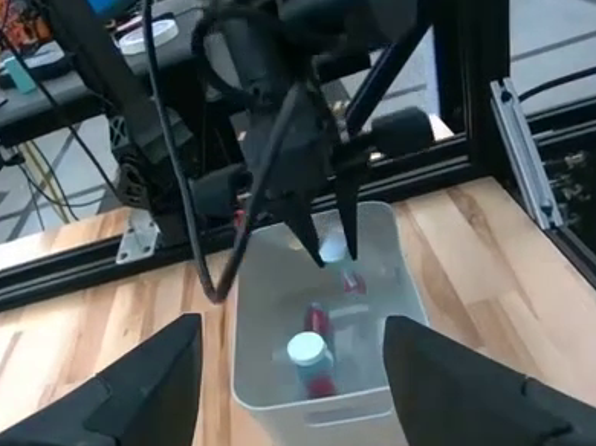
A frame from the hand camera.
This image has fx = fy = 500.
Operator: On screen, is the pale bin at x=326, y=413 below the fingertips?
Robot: Yes.
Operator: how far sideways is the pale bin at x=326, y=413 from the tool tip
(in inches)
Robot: Maybe 1.4 in to the right.
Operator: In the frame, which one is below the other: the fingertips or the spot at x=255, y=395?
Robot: In the frame, the spot at x=255, y=395 is below the fingertips.
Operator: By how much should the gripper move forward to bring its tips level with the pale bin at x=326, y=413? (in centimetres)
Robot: About 15.4 cm.
